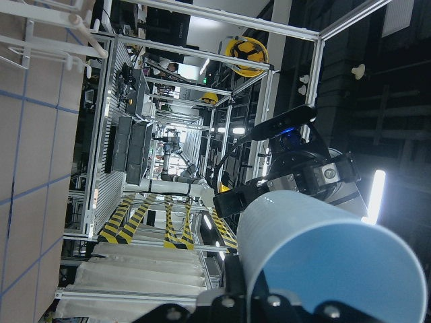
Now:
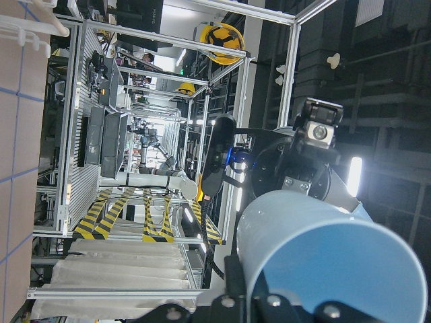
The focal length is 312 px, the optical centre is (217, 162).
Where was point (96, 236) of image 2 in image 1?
[119, 240]
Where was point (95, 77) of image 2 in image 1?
[124, 88]
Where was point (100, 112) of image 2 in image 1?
[128, 122]
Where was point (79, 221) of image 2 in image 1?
[103, 225]
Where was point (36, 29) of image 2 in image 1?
[79, 52]
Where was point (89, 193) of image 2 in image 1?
[114, 198]
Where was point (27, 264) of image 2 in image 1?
[57, 265]
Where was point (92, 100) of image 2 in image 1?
[120, 110]
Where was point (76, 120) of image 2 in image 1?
[105, 129]
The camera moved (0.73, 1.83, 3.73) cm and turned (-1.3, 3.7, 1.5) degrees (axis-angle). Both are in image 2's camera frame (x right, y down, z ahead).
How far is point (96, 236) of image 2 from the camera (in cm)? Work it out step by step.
In image 1: (119, 240)
Lens distortion: small
Corrected for the turn = (119, 240) rotated by (1.3, -3.7, -1.5) degrees = (99, 237)
Parallax in x = 99 − 96 = 3 px, too small to triangulate
Estimated depth ≈ 179.9 cm
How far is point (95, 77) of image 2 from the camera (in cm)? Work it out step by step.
In image 1: (124, 88)
Lens distortion: small
Corrected for the turn = (124, 88) rotated by (1.3, -3.7, -1.5) degrees = (99, 82)
Parallax in y = 82 − 77 = 5 px, too small to triangulate
Estimated depth ≈ 194.8 cm
